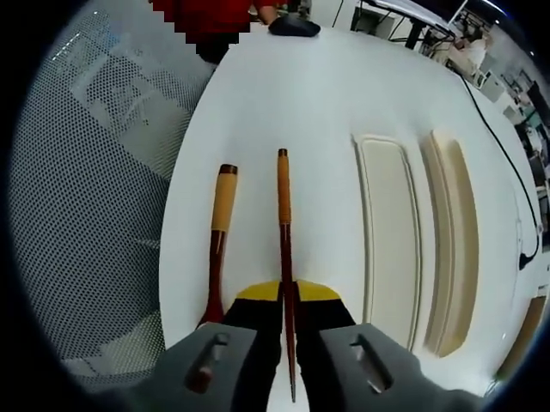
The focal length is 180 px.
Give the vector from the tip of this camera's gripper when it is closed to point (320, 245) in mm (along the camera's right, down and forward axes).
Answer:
(15, -23, 2)

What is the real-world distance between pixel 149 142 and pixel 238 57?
0.620 ft

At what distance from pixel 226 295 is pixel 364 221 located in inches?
4.78

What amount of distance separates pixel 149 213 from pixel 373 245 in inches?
8.16

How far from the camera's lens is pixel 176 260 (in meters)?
0.13

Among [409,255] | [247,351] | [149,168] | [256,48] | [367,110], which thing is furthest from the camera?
[256,48]

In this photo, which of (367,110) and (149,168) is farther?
(367,110)

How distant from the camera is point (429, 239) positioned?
0.12m

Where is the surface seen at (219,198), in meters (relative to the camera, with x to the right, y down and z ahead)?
(-0.050, -0.003, 0.135)

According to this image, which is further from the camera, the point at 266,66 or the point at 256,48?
the point at 256,48

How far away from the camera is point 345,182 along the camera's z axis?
143 millimetres

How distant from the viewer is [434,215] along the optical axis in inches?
5.18

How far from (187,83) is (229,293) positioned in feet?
0.80

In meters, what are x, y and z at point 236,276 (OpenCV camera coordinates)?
(-0.035, 0.056, 0.124)

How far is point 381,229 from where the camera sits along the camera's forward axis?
0.428ft

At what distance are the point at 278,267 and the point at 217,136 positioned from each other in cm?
13.1

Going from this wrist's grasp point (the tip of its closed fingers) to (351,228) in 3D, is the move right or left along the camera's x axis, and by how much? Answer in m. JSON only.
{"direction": "right", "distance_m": 0.040}

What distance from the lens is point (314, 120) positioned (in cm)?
16.3

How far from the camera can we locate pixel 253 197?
142 millimetres

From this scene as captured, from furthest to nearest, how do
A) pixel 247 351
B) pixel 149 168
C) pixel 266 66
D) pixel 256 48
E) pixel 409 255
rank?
pixel 256 48, pixel 266 66, pixel 149 168, pixel 409 255, pixel 247 351

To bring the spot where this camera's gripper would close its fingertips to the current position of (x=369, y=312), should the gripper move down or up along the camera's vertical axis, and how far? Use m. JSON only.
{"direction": "down", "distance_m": 0.031}

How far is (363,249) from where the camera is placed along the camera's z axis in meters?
0.13

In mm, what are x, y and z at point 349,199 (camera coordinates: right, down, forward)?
(52, -2, 139)

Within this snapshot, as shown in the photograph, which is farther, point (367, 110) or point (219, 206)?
point (367, 110)

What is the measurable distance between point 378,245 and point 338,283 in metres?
0.04

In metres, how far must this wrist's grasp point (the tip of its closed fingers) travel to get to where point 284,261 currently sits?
0.02

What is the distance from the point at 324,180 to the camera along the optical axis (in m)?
0.14
